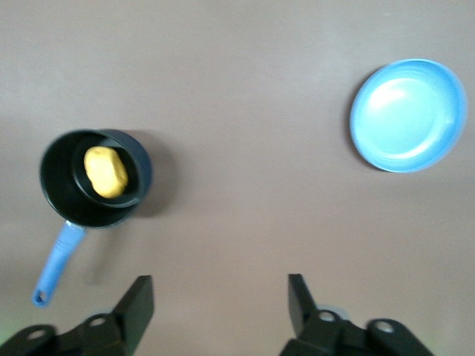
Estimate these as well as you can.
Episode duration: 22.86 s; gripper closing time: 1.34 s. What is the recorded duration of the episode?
22.86 s
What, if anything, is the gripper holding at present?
The gripper is not holding anything.
remaining TCP advance to the pot at 50,153 in cm? Just the number.
31.4
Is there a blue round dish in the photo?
Yes, a blue round dish is present.
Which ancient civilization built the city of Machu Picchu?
The Inca civilization
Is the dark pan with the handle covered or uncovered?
The pan is uncovered.
